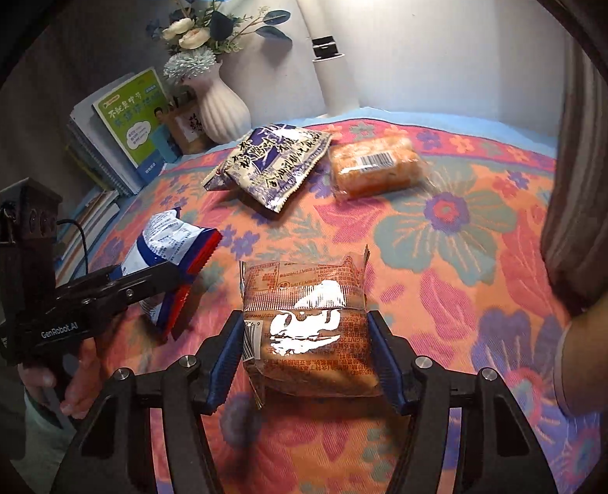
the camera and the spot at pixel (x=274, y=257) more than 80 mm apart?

yep

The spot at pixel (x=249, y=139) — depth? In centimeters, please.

Somewhere near 23.5 cm.

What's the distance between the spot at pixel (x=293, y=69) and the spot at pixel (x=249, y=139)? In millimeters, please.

229 mm or so.

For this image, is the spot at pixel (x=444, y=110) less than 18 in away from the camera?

yep

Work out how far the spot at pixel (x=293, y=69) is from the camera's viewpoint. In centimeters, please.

It's about 33.8 cm away.

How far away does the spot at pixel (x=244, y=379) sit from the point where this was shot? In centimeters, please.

Maybe 13.1 cm.

